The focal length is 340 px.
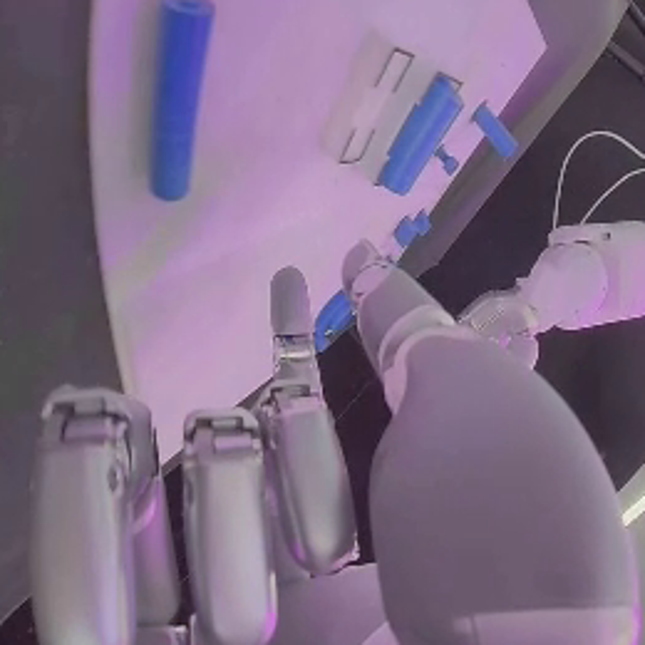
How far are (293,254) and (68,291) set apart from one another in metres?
0.142

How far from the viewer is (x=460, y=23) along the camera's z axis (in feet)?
0.515

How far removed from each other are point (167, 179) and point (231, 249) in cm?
7.3

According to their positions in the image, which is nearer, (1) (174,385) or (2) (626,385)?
(1) (174,385)

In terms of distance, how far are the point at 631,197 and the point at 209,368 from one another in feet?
2.554

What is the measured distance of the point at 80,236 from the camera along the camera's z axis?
0.105 m

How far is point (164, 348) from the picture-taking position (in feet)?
0.605

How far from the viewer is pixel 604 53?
0.456m

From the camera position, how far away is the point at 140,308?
0.485 ft

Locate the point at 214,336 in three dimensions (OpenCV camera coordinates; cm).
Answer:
(-7.2, 0.6, 22.1)

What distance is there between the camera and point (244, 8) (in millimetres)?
87

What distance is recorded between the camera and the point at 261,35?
0.325ft

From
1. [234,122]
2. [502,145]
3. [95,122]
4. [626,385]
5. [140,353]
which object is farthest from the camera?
[626,385]

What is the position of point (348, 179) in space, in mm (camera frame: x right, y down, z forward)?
(15, -73, 208)

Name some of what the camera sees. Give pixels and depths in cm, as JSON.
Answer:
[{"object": "rod", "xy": [177, 88], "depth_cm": 8.1}, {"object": "block", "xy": [420, 135], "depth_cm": 17.5}]

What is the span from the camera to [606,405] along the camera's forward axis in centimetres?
77.3

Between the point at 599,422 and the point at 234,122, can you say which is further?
the point at 599,422

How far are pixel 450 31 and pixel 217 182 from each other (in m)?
0.144
